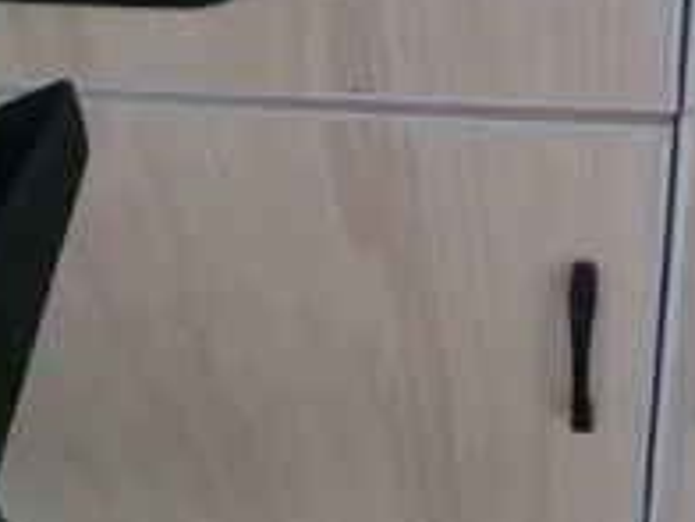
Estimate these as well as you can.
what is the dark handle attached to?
a light wood-look cabinet door
depth of point [515, 211]
In cm, please. Round it.
Roughly 48cm
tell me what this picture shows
a close view of light wood-grain cabinet fronts with a dark vertical handle on the right and a black gripper part at the left edge.
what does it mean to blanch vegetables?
boil them briefly, then cool them in ice water
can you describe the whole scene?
the view is mostly filled by a pale cabinet panel with a wood-grain look and a dark upright handle near its right side. another panel sits above it, separated by a thin horizontal gap, and a dark vertical gap runs down the right. black parts, likely from the gripper, show at the left and top left edges.
